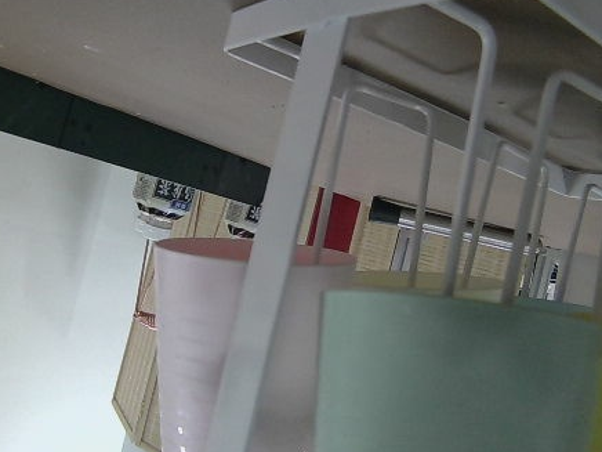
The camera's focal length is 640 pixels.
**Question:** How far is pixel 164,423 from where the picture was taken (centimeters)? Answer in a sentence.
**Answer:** The range from the camera to pixel 164,423 is 23.0 centimeters.

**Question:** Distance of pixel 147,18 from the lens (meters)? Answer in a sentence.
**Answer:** The camera is separated from pixel 147,18 by 0.261 meters.

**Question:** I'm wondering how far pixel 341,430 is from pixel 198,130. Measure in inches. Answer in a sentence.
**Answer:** Between pixel 198,130 and pixel 341,430, the distance is 17.6 inches.

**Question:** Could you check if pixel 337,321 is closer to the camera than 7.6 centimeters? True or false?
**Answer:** False

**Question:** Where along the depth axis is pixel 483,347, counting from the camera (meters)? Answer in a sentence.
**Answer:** Pixel 483,347 sits 0.133 meters from the camera.

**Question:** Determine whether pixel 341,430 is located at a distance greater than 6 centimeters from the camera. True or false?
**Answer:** True

